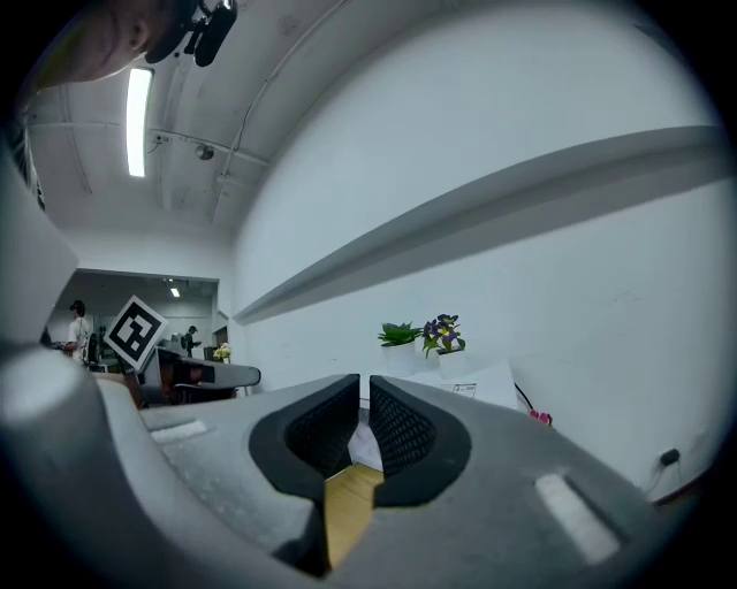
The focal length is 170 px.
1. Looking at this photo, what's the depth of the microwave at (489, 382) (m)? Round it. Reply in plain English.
The camera's distance to the microwave at (489, 382) comes out to 0.30 meters.
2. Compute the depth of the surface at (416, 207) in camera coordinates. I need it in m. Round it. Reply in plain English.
The surface at (416, 207) appears at a camera distance of 0.49 meters.
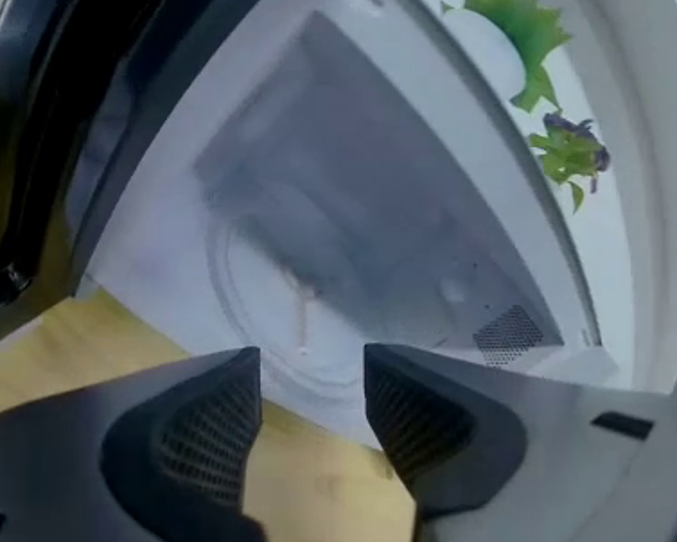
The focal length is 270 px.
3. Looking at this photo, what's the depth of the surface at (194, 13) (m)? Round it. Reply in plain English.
The camera's distance to the surface at (194, 13) comes out to 0.05 meters.
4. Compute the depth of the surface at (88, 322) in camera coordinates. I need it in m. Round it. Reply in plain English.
The surface at (88, 322) appears at a camera distance of 0.14 meters.
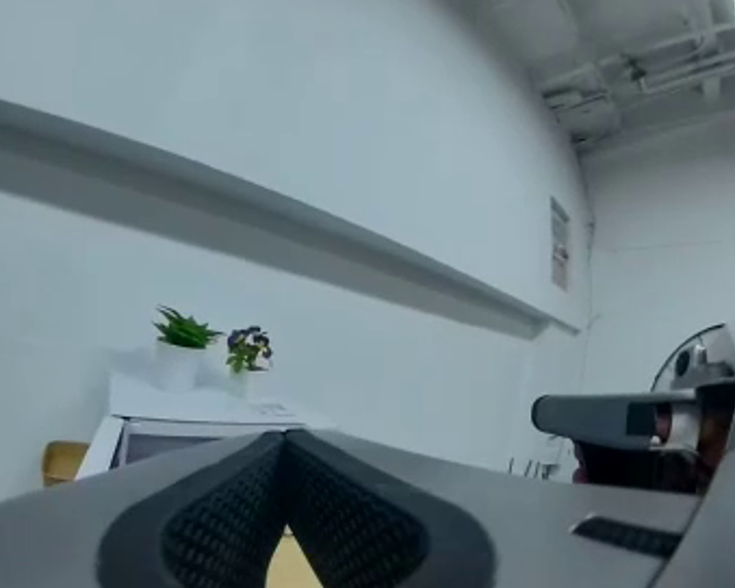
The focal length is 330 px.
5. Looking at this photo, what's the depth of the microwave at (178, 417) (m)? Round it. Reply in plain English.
The camera's distance to the microwave at (178, 417) comes out to 0.46 meters.
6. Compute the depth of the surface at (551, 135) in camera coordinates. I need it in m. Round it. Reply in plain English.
The surface at (551, 135) appears at a camera distance of 2.19 meters.
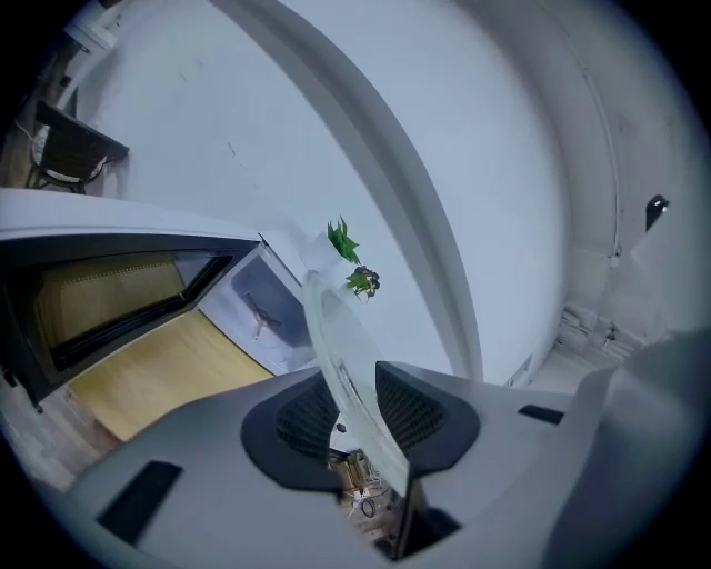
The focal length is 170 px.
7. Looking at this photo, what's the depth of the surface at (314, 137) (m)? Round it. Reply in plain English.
The camera's distance to the surface at (314, 137) comes out to 0.50 meters.
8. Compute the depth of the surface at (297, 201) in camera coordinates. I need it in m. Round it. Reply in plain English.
The surface at (297, 201) appears at a camera distance of 0.56 meters.
